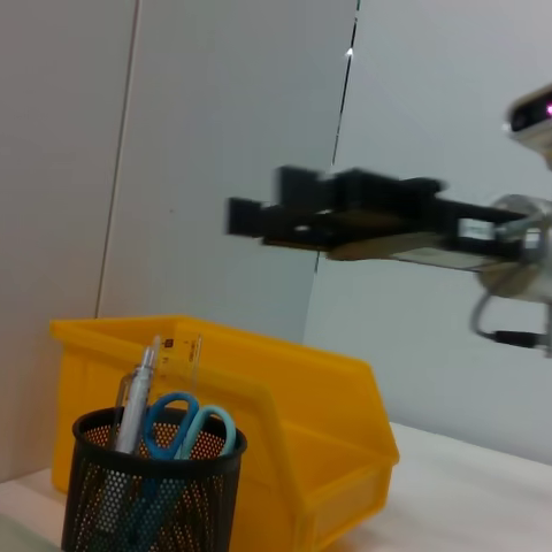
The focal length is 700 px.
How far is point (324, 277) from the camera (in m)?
0.902
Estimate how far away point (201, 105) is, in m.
0.629
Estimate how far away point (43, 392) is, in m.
0.522
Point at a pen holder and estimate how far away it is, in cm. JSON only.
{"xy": [131, 503], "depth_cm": 30.4}
